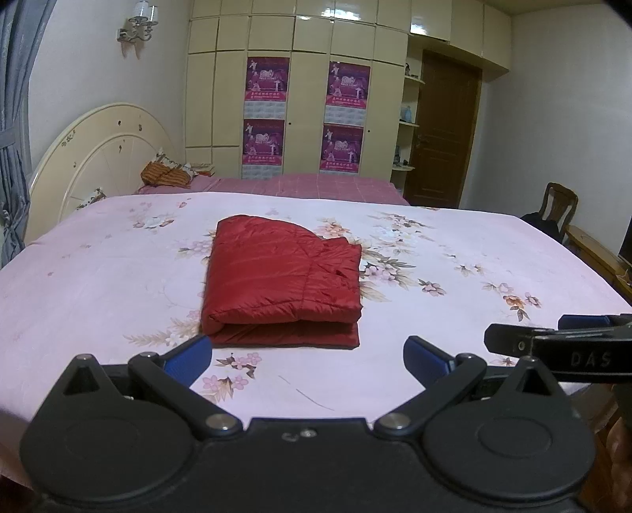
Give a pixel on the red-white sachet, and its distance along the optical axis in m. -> Not in frame.
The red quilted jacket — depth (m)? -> Roughly 0.41 m.
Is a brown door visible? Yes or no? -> Yes.
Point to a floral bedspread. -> (454, 253)
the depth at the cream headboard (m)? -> Roughly 1.16 m.
